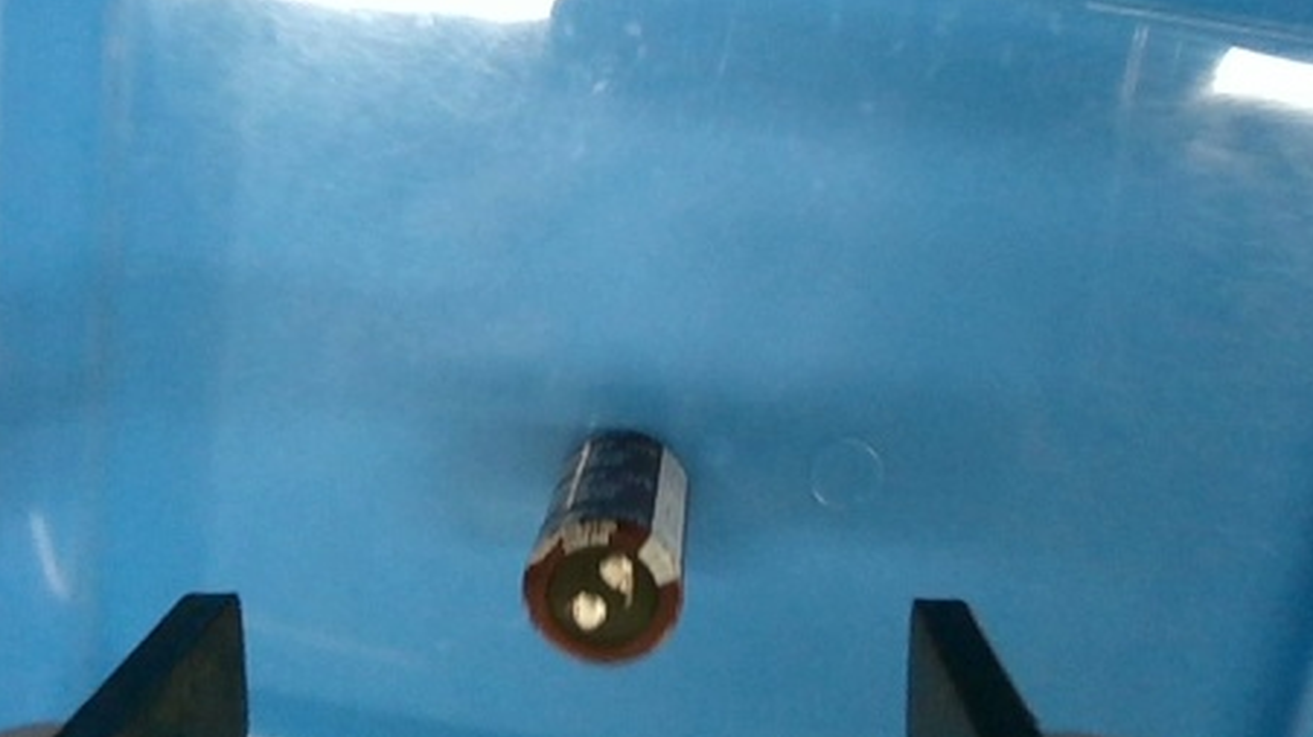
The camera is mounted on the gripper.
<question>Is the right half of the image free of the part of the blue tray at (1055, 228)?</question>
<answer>No.</answer>
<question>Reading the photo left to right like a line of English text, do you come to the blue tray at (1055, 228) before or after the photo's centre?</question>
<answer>After.</answer>
